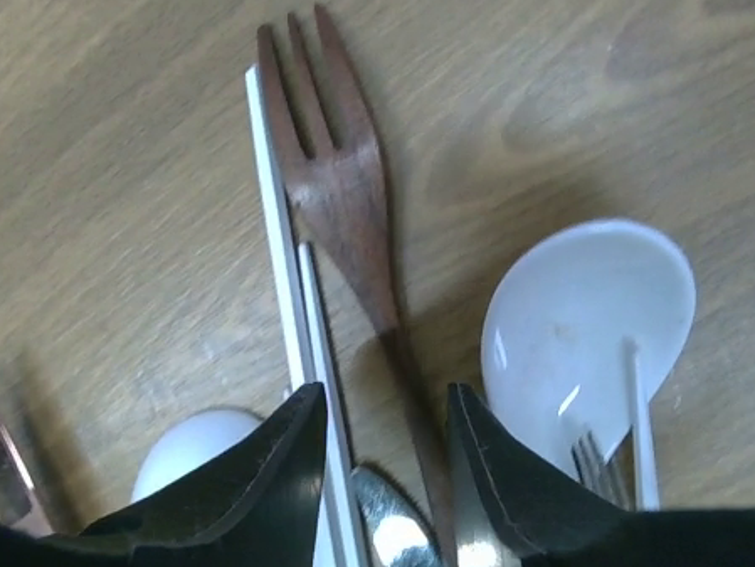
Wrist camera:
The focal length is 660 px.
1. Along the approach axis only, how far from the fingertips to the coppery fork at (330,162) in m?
0.049
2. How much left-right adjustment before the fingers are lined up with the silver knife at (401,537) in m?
right 0.003
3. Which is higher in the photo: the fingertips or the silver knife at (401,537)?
the fingertips
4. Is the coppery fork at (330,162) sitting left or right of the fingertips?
left
